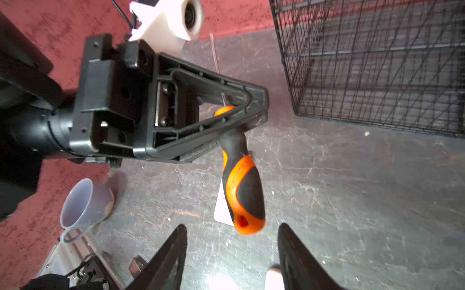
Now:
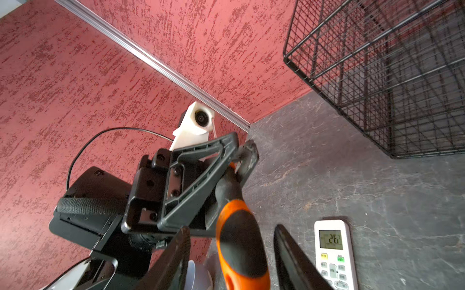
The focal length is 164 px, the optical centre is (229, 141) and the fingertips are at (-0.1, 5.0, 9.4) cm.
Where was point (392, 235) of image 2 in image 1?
[276, 166]
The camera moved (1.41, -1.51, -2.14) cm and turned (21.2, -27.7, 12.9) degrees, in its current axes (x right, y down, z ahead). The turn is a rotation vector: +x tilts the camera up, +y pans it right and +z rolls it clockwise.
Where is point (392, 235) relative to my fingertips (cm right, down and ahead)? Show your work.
Same point in image 1: (276, 166)
Lens distortion: small
Corrected for the turn = (276, 166) rotated by (-21.2, 27.7, -12.9) degrees = (422, 229)
Shift in x = 422 - 392 = 30 px
Pixels from centre = 422 - 229 = 193 px
Depth = (focal length × move right - pixels from centre × move ahead) / shift = (164 × 1.41 - 193 × (-2.14)) / 30 = (231.24 - (-413.02)) / 30 = 644.26 / 30 = 21.5 cm
Right of the camera ≈ 21.5 cm
Down from the camera ≈ 11.7 cm
From the fingertips = (right, down, depth) - fingertips = (21.5, 11.7, 21.5) - (-0.1, 5.0, 9.4) = (21.6, 6.7, 12.1) cm
Between the fingers? no
